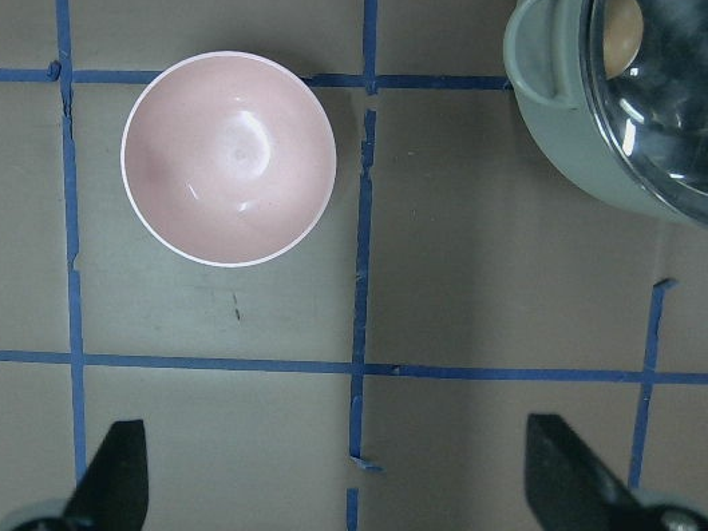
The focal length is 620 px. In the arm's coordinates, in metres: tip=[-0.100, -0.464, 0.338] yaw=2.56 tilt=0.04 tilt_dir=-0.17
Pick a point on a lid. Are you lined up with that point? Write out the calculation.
Lid: at (647, 42)
Where the gripper would land: (317, 228)
Offset right in the picture ≈ 0.227 m
Offset up in the picture ≈ 0.135 m
Picture right, in the arm's axes = (cos(yaw), sin(yaw)) = (cos(2.56), sin(2.56)) = (-0.836, 0.549)
Picture up, in the arm's axes = (-sin(yaw), cos(yaw)) = (-0.549, -0.836)
Move = offset right × picture right + offset up × picture up = 0.227 × (-0.836, 0.549) + 0.135 × (-0.549, -0.836) = (-0.264, 0.012) m
Goal = tip + move = (-0.100, -0.464) + (-0.264, 0.012) = (-0.364, -0.452) m
Length of the move = √((-0.264)² + 0.012²) = 0.264 m
Lined up (within 0.02 m)? 0.264 ≥ 0.02, so no
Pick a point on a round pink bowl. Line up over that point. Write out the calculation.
Round pink bowl: at (228, 157)
Where the gripper would land: (317, 228)
Offset right in the picture ≈ -0.070 m
Offset up in the picture ≈ 0.058 m
Picture right, in the arm's axes = (cos(yaw), sin(yaw)) = (cos(2.56), sin(2.56)) = (-0.836, 0.549)
Picture up, in the arm's axes = (-sin(yaw), cos(yaw)) = (-0.549, -0.836)
Move = offset right × picture right + offset up × picture up = -0.070 × (-0.836, 0.549) + 0.058 × (-0.549, -0.836) = (0.027, -0.087) m
Goal = tip + move = (-0.100, -0.464) + (0.027, -0.087) = (-0.073, -0.551) m
Length of the move = √(0.027² + (-0.087)²) = 0.091 m
Already lined up (within 0.02 m)? 0.091 ≥ 0.02, so no
